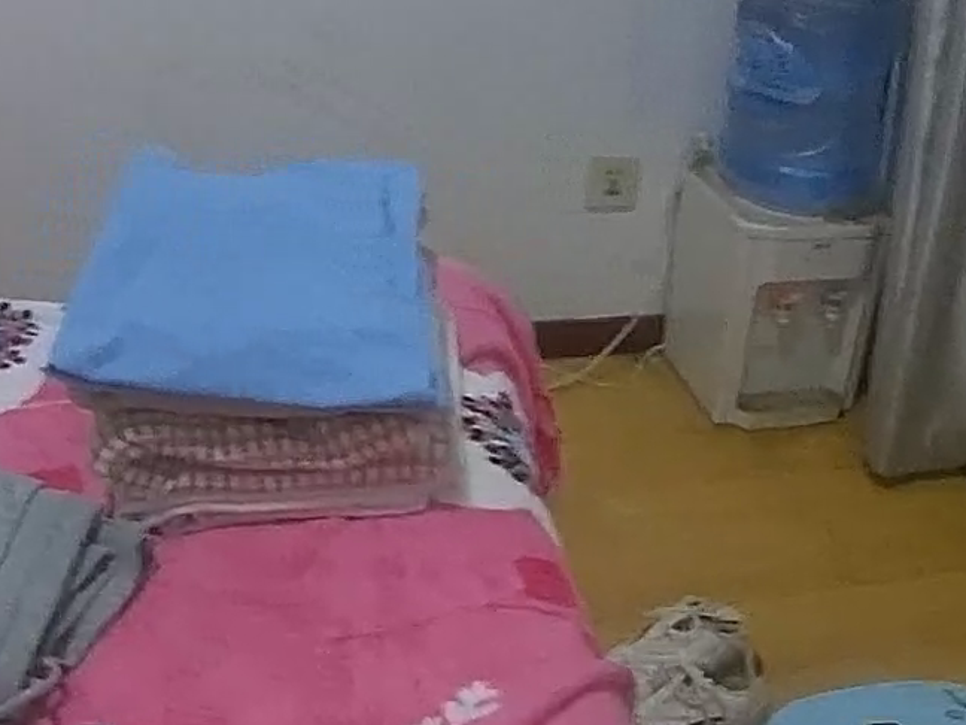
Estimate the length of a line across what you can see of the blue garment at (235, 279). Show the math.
Actual size: about 21.2 cm
Edge pixels: (83, 270), (433, 291)
Apparent size = sqrt((433 - 83)^2 + (291 - 270)^2) = 351 px
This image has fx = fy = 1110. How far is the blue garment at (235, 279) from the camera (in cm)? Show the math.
Distance = focal length * actual size / apparent size = 1110 * 21.2 / 351 = 67.0 cm
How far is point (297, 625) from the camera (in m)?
0.578
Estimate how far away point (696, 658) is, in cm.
109.6
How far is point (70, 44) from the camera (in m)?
1.324
